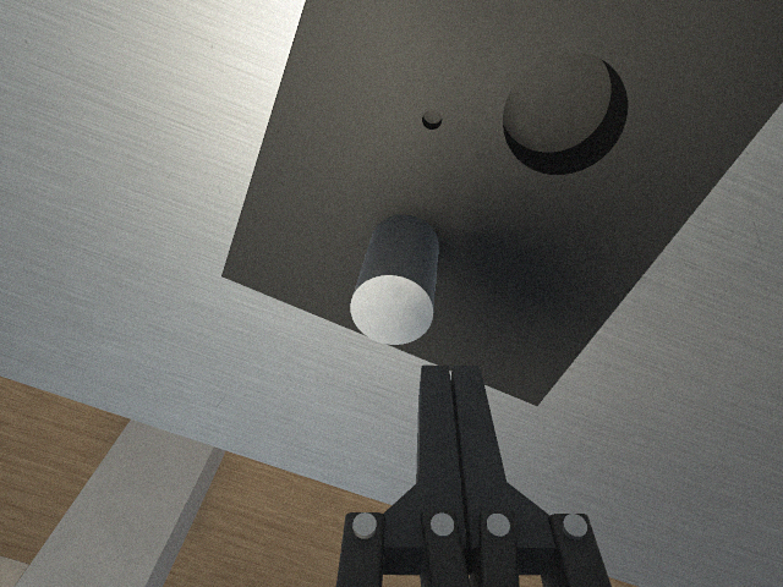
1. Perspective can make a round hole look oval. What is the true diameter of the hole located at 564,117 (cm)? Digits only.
4.2
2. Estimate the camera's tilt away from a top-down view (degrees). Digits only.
32
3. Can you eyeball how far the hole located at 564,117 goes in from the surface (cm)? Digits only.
2.7
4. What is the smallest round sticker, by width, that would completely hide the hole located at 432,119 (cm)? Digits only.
0.7
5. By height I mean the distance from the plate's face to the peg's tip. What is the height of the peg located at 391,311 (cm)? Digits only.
4.8
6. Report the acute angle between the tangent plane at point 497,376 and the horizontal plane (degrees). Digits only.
0
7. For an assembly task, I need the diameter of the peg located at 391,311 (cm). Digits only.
2.8
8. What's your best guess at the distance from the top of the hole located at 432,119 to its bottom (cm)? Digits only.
0.8
